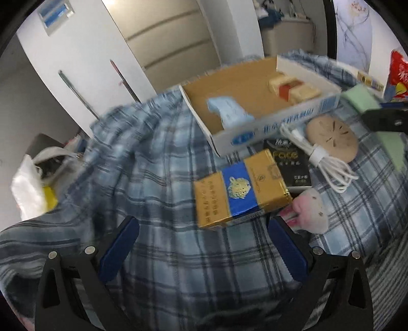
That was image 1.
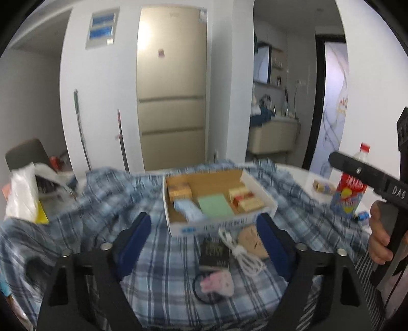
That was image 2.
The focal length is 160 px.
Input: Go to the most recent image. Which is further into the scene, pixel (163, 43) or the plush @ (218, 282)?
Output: Pixel (163, 43)
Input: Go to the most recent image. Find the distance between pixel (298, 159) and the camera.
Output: 196.7 cm
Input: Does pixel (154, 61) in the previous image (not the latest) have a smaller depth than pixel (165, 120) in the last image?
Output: Yep
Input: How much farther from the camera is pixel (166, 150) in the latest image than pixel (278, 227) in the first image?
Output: 110.9 cm
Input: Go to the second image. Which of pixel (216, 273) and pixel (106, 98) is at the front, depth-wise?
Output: Pixel (216, 273)
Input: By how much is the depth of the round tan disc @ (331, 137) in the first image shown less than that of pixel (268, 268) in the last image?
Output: 7.4 cm
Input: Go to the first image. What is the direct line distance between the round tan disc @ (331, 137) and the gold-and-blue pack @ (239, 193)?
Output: 14.5 cm
